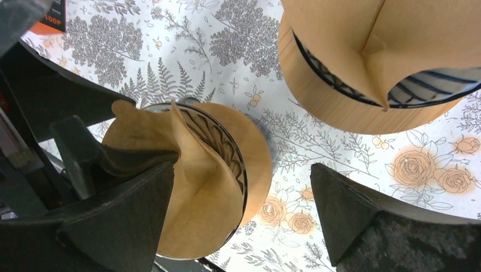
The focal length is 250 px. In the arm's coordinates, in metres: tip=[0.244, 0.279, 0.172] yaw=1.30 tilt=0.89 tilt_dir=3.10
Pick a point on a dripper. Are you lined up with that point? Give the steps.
Dripper: pixel (258, 153)
Spot straight below the gripper: (243, 167)
Error right in the picture ≈ -0.004 m
Error up in the picture ≈ 0.005 m
Picture right, in the arm's axes = (cos(yaw), sin(yaw)) = (cos(1.30), sin(1.30)) = (0.267, 0.964)
Picture up, in the arm's axes = (-sin(yaw), cos(yaw)) = (-0.964, 0.267)
Move = error right * picture right + error up * picture up = -0.004 * (0.267, 0.964) + 0.005 * (-0.964, 0.267) = (-0.006, -0.003) m
Goal = tip + move = (0.244, 0.279) + (-0.006, -0.003) = (0.238, 0.276) m
Distance to move = sqrt((-0.006)^2 + (-0.003)^2) = 0.007 m
Lined up (within 0.02 m)? 0.007 < 0.02, so yes
